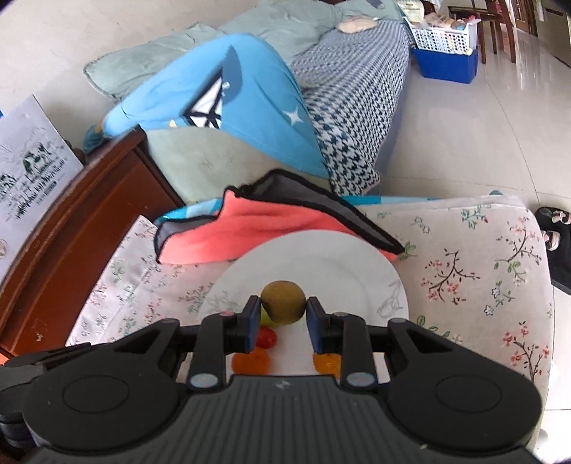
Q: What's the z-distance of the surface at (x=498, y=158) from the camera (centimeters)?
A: 64.8
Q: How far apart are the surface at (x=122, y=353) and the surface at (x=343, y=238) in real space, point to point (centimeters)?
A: 22.9
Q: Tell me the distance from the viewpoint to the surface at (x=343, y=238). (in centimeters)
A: 26.1
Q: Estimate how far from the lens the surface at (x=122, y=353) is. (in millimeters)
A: 61
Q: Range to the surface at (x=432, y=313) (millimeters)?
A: 189
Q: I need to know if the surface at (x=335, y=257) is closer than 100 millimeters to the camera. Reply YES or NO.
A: NO
